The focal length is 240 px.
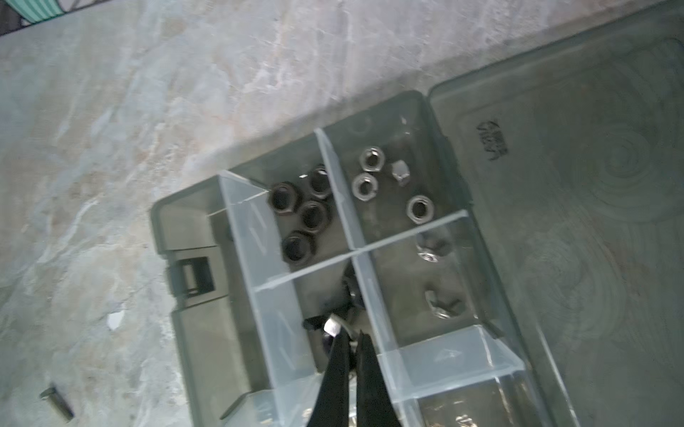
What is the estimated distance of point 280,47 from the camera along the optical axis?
0.716 feet

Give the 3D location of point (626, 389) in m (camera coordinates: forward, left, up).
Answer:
(0.153, -0.180, -0.107)

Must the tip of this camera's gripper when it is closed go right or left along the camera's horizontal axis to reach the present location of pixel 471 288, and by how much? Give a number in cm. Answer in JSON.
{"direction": "right", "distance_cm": 8.9}

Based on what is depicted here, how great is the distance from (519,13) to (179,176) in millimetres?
315

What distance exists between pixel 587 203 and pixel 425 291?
4.88 inches

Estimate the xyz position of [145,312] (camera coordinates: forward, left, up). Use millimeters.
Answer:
(215, 180, -85)

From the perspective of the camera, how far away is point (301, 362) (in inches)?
6.62

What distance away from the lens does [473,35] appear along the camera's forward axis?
0.631 ft

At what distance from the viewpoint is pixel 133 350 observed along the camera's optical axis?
8.39 inches

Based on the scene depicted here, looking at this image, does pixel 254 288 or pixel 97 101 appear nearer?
pixel 254 288

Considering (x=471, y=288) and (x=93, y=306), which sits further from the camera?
(x=93, y=306)

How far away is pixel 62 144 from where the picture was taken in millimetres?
245

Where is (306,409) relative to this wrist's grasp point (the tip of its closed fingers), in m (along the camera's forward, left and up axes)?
(0.055, 0.025, -0.065)

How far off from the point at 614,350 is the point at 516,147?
13.9 centimetres

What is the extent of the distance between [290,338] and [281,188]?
10.2 centimetres

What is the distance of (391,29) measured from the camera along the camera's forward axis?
20.4 centimetres

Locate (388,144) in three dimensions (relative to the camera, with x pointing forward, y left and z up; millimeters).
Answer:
(189, -34, 49)

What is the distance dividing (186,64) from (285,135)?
0.415 ft

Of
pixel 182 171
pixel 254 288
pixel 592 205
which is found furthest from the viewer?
pixel 182 171

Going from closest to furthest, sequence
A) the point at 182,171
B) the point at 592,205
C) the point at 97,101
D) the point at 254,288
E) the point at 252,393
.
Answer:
the point at 254,288 → the point at 592,205 → the point at 252,393 → the point at 182,171 → the point at 97,101

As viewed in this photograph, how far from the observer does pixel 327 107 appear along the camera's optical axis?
0.674 ft

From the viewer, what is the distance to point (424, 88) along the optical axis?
0.635 ft

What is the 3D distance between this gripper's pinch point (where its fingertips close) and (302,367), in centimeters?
9.3

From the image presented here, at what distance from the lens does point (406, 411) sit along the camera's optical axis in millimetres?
133

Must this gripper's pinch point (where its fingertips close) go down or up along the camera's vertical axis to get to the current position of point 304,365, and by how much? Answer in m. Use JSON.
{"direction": "down", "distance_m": 0.052}

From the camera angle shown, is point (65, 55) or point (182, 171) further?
point (65, 55)

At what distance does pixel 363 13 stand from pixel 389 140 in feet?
0.369
